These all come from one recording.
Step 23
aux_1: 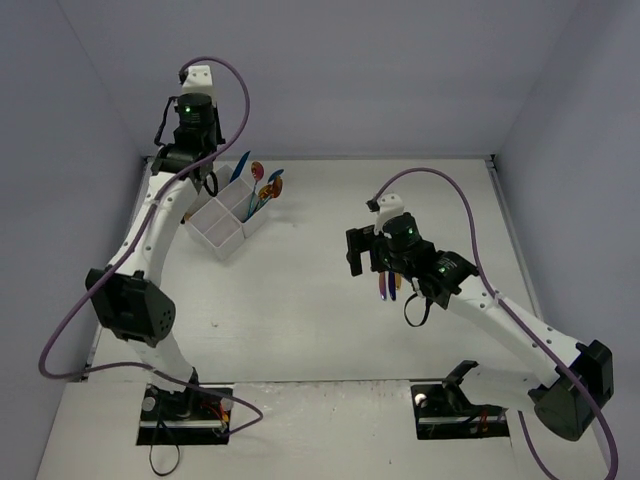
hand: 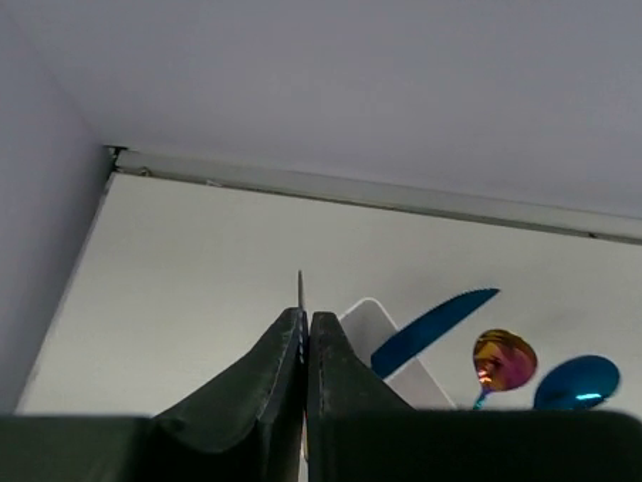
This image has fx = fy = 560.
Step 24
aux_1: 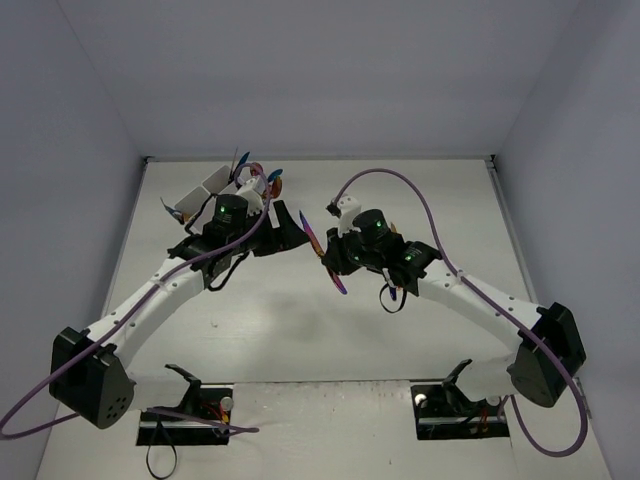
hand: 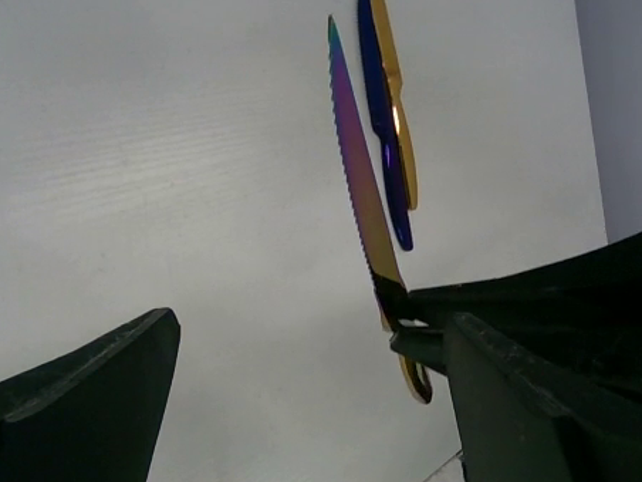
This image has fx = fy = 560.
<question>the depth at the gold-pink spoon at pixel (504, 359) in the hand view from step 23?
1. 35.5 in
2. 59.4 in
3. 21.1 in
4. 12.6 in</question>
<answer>4</answer>
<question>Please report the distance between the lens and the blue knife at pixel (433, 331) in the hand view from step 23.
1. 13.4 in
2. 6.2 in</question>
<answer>1</answer>
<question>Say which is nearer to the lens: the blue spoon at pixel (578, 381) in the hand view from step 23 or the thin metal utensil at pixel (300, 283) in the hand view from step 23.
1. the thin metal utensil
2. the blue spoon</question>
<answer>2</answer>
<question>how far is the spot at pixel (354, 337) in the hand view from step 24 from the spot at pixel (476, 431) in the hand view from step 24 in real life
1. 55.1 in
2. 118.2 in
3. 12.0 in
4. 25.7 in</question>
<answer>3</answer>
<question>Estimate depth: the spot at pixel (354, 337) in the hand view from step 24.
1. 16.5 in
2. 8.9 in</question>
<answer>1</answer>
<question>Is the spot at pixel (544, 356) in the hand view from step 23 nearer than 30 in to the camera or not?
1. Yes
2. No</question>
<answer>1</answer>
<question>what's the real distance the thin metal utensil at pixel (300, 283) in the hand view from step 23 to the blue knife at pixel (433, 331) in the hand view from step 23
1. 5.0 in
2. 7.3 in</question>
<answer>2</answer>
